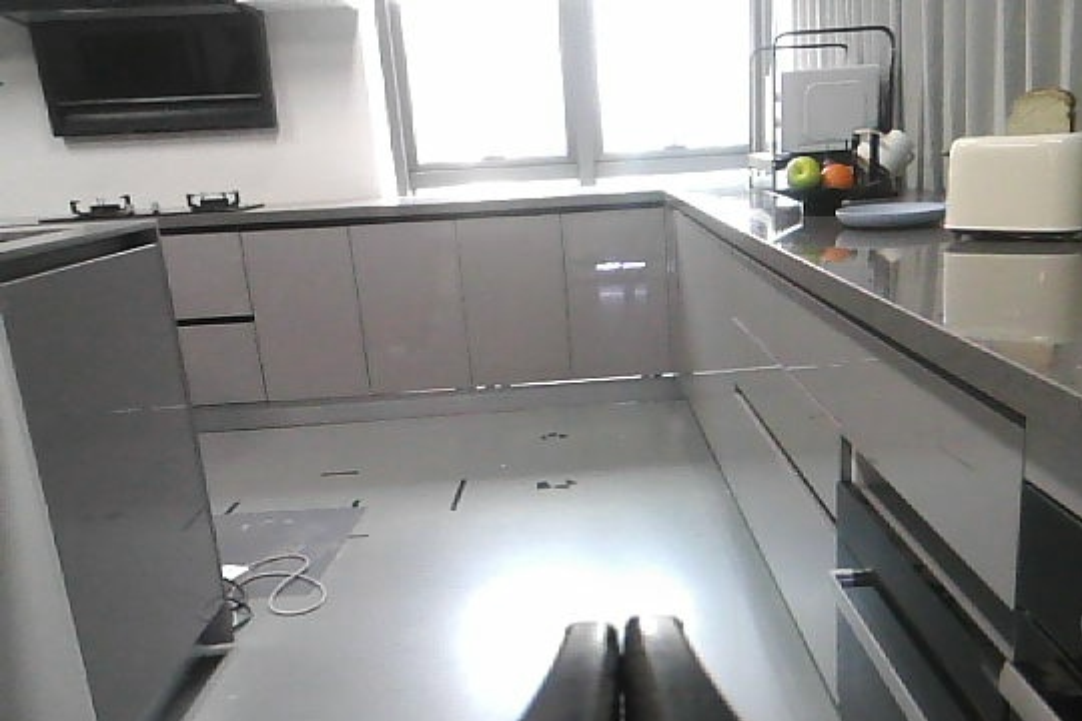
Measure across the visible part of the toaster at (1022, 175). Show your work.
True size ≈ 14.9 cm
Edges: (1022, 135), (1022, 235)
Apparent size = 235 - 135 = 100 px
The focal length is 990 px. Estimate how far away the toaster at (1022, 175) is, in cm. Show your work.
Distance from the camera = focal length * true size / apparent size = 990 * 14.9 / 100 = 147.5 cm
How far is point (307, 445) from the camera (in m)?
3.619
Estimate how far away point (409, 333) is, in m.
3.839
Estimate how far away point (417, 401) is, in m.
3.918
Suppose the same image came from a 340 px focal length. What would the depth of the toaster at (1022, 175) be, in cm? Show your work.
Distance from the camera = focal length * true size / apparent size = 340 * 14.9 / 100 = 50.7 cm
